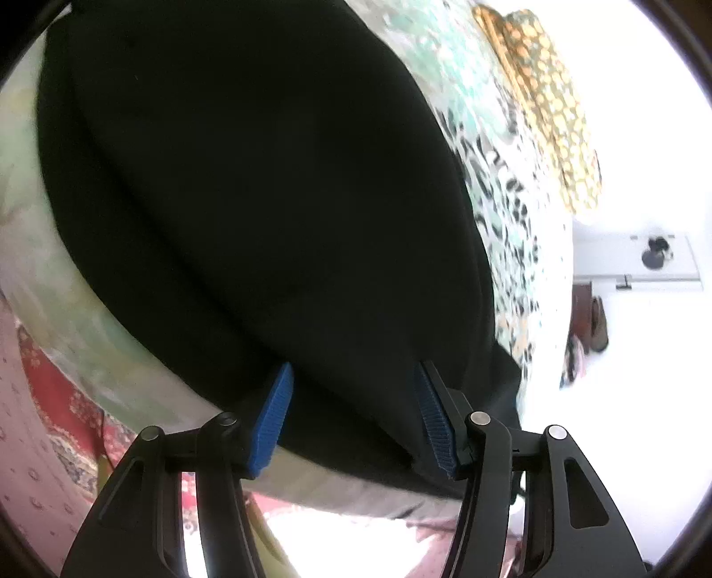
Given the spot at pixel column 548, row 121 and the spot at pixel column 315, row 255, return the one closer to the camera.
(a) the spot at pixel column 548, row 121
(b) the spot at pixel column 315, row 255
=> (b)
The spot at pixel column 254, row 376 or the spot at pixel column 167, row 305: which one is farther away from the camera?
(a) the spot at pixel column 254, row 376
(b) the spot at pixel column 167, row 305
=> (a)
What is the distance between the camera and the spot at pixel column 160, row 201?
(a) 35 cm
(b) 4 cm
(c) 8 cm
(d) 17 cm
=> (c)
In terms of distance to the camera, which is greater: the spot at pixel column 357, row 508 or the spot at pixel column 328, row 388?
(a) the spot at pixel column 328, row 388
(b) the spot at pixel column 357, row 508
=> (b)
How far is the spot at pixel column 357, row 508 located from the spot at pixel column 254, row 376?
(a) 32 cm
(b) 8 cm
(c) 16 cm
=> (c)
